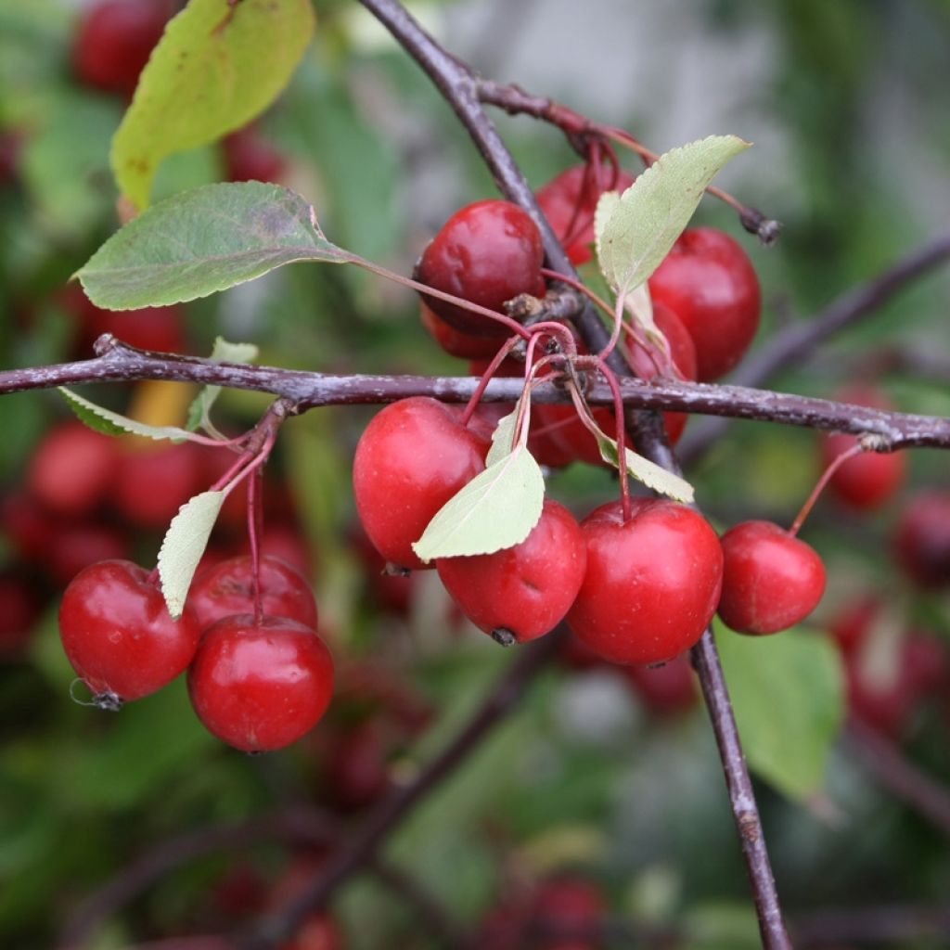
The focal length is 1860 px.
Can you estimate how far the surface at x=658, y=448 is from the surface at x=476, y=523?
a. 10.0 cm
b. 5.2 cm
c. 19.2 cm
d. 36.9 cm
b.

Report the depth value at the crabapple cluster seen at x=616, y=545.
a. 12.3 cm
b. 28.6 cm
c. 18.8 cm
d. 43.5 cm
b.

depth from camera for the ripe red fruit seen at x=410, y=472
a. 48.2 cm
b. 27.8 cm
b.

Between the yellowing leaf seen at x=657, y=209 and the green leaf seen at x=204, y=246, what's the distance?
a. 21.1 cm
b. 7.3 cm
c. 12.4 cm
b.

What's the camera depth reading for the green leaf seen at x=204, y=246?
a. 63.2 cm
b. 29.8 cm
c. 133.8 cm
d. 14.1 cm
b.

